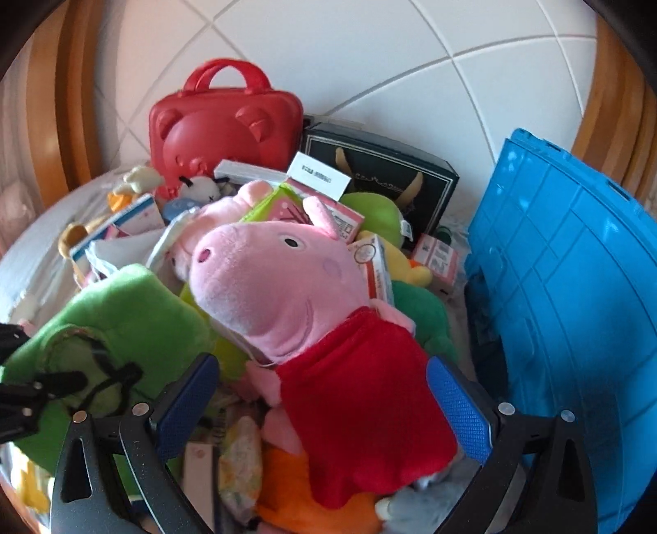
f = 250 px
> How much larger is the depth of the spot at <258, 176> than that of the spot at <115, 353>?
224 millimeters.
> Tell me how far into the scene the spot at <111, 357> sits, measured from the camera.
The camera is 114 millimeters from the spot at <111, 357>.
> Between the spot at <389, 471> and the spot at <417, 258>, which is further from where the shot was taken?
That's the spot at <417, 258>.
